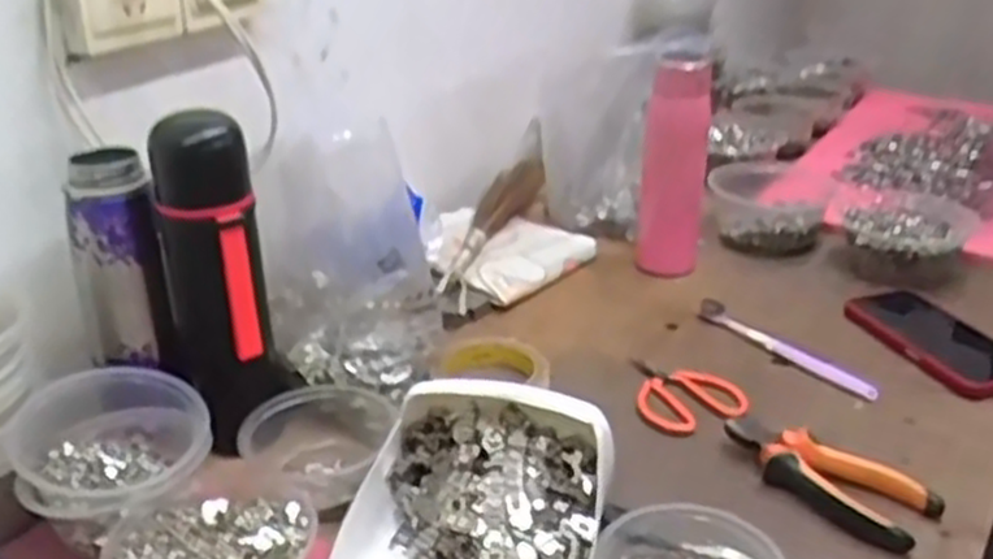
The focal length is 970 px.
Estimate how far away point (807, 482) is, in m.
0.669
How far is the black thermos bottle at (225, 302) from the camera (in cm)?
68.2
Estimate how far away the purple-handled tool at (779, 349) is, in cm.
85.9
